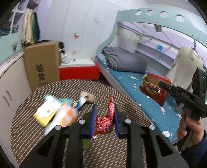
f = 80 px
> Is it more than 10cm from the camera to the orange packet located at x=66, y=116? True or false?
True
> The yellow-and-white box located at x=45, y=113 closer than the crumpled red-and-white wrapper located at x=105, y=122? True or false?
False
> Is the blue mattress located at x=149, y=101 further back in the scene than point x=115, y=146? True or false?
True
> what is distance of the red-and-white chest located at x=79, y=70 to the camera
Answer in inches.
53.0in
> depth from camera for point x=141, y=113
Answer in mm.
314mm
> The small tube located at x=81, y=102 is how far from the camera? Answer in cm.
27.0cm
